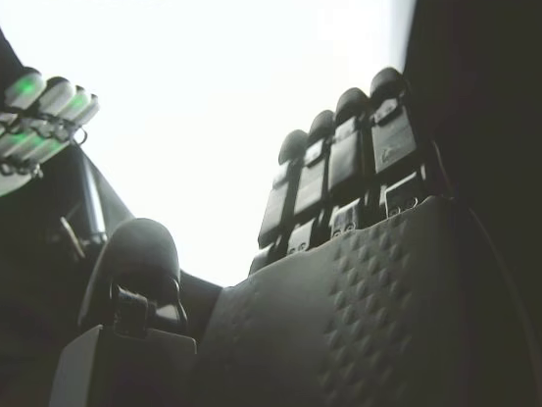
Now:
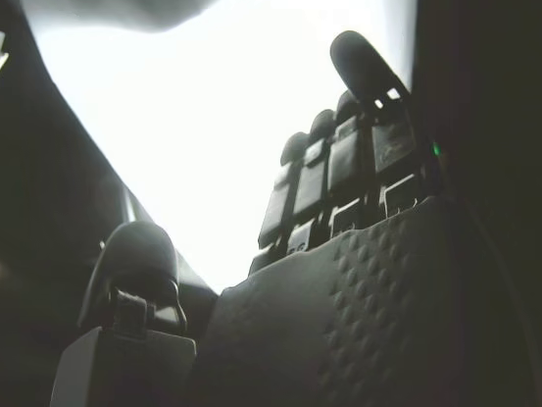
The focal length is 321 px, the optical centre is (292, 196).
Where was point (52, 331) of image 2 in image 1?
[4, 311]
